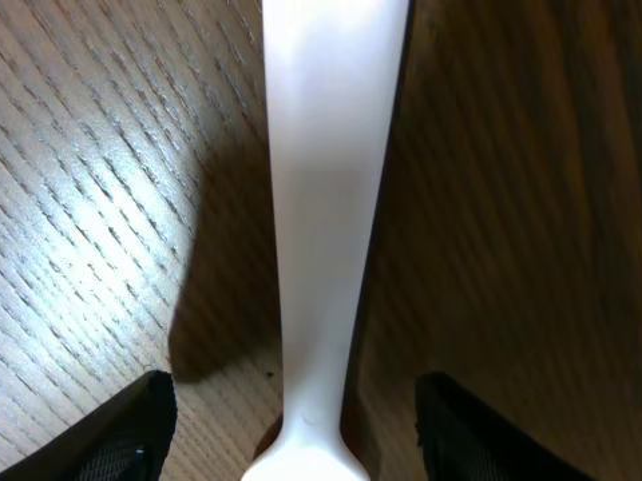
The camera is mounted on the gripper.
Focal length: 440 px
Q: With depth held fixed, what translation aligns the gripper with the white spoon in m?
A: right 0.008 and up 0.071
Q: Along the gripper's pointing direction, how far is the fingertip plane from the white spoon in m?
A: 0.008
